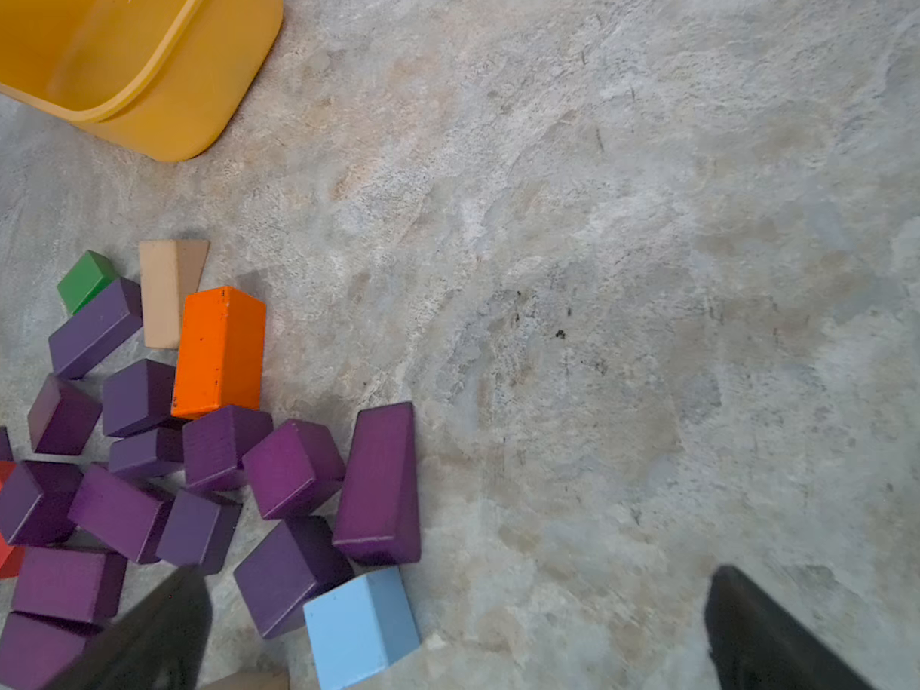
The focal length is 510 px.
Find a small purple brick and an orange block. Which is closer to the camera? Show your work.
Small purple brick: at (292, 565), depth ≈ 22.6 cm
Orange block: at (222, 330), depth ≈ 28.3 cm
Comparison: 22.6 < 28.3
Closer: small purple brick
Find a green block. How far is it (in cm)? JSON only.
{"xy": [91, 274], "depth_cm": 35.4}
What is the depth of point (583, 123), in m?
0.29
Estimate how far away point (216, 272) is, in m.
0.34
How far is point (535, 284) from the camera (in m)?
0.27
